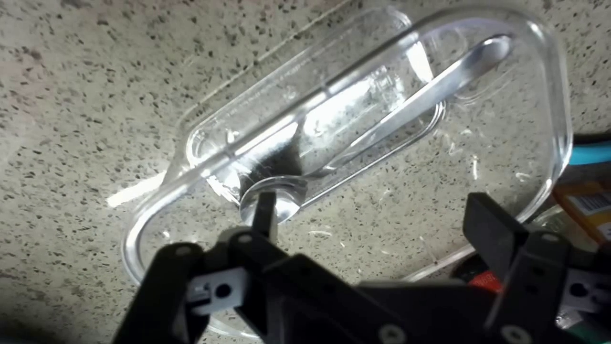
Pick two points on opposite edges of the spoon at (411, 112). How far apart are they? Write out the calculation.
Real size: about 19.8 cm
Opposite edges: (242, 219), (510, 51)
Size in the image = sqrt((510 - 242)^2 + (219 - 51)^2) = 316 px
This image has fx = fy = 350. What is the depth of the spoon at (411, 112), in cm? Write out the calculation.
Depth = focal length * real size / size in the image = 350 * 19.8 / 316 = 21.9 cm
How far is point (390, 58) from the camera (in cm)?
20.1
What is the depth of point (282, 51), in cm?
18.8
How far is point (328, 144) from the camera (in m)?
0.229
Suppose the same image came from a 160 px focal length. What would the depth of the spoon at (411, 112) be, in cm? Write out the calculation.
Depth = focal length * real size / size in the image = 160 * 19.8 / 316 = 10.0 cm
